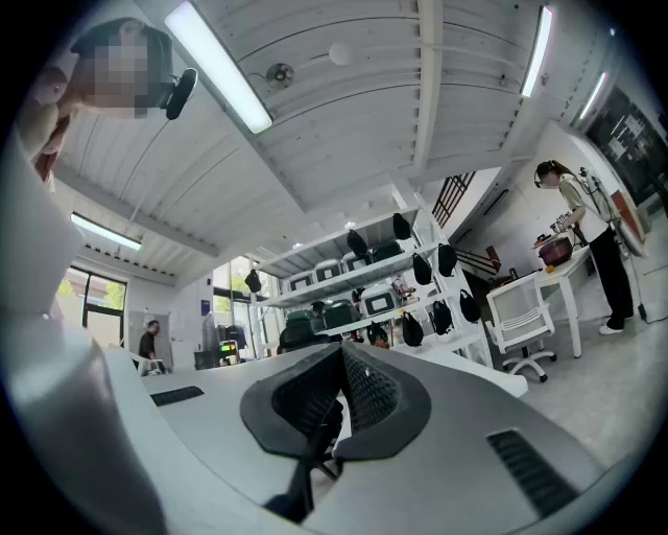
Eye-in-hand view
- Need the closer of pixel (238, 317) and pixel (377, 243) to the camera.
- Pixel (377, 243).
- distance camera pixel (277, 215)
In m, please.
- About 2.45 m.
- Let me know the depth of pixel (311, 261). In m, please.
- About 1.92 m.
- please estimate depth for pixel (300, 131)
In m, please.
- About 1.36 m.
- Of pixel (398, 200) and pixel (316, 145), which sits deeper in the scene?
- Pixel (398, 200).
- I'm wondering how far pixel (316, 145) is from pixel (311, 261). In m, please.
- About 1.40 m.
